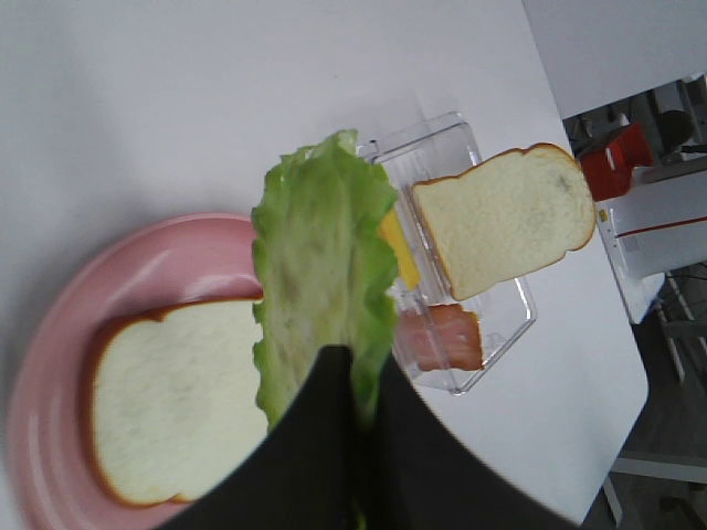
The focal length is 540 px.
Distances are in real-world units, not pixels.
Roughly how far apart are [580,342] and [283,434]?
24.47 inches

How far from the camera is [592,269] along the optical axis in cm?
68.4

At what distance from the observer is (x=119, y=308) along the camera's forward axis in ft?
0.957

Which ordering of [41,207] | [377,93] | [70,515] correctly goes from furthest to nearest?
1. [377,93]
2. [41,207]
3. [70,515]

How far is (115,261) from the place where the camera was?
0.281 meters

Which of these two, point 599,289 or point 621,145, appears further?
point 621,145

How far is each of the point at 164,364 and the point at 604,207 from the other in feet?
6.605

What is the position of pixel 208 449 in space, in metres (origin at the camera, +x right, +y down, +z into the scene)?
(-0.075, 0.109, 0.287)

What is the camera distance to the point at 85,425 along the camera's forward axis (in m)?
0.263

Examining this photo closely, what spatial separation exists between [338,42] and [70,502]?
1.199 feet

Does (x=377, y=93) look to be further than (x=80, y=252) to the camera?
Yes

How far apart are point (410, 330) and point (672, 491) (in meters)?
2.808

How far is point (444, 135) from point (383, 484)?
43.1 cm

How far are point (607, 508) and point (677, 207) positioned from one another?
3.976 ft

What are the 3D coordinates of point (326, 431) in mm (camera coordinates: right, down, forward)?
(-4, 29, 82)

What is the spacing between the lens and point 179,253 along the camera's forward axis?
31.5 cm

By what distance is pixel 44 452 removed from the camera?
260 mm

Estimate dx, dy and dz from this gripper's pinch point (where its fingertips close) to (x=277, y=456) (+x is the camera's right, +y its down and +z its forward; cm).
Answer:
(-1.0, -0.2, -4.5)

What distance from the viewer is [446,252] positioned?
1.514 feet

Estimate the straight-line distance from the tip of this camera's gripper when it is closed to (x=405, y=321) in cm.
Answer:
29.6

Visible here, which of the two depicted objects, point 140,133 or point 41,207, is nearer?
point 41,207

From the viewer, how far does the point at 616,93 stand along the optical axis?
66.5 centimetres

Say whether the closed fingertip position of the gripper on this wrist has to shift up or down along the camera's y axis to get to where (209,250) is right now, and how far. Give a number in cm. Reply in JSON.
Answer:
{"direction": "up", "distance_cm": 2.6}

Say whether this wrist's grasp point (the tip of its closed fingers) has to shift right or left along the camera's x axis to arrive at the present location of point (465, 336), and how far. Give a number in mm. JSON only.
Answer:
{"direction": "right", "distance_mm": 77}

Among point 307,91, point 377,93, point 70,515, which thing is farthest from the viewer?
point 377,93

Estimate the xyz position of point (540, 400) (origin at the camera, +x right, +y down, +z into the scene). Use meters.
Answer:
(0.193, 0.162, 0.558)

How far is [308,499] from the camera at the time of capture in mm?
65
